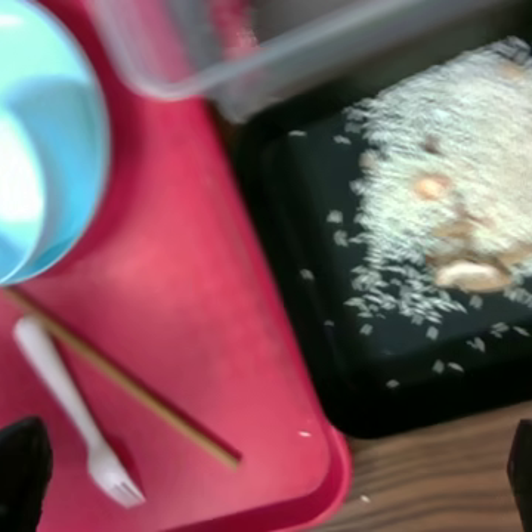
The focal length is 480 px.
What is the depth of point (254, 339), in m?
0.308
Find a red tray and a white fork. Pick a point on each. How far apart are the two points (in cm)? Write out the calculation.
Red tray: pixel (160, 288), depth ≈ 31.6 cm
White fork: pixel (108, 472), depth ≈ 33.8 cm
Gap across the image ≈ 13.8 cm
Depth gap = 33.8 − 31.6 = 2.2 cm
Total distance = √(gap across the image² + depth gap²) = √(13.8² + 2.2²) = 14.0 cm
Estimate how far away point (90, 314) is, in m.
0.331
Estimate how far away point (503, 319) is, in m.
0.272
